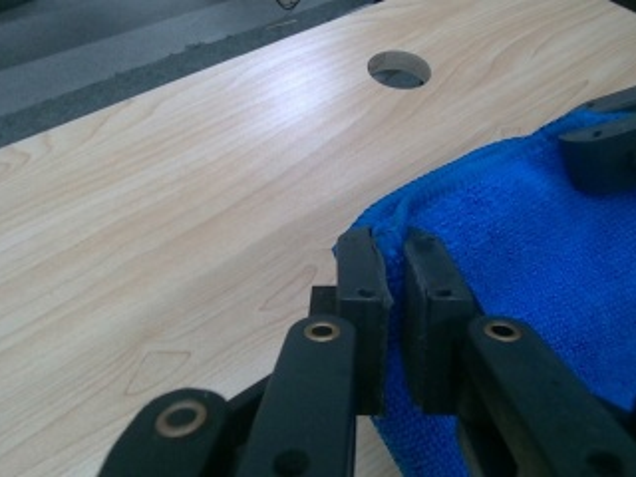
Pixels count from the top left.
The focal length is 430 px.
What distance is the blue cloth at (615, 289) from the camera at?
107 mm

what is the distance from camera to the surface at (106, 104) minus the distance to the surface at (476, 382)
1124 mm

From where this photo was taken, how far away is the surface at (342, 68)?
328 mm

Which is at a greater distance from the camera, the surface at (2, 269) or the surface at (547, 324)?
the surface at (2, 269)

Does the surface at (446, 315) fall at a range of less than 50 mm from the camera? (yes/no)
no

Find the depth of the surface at (0, 88).
1211 mm

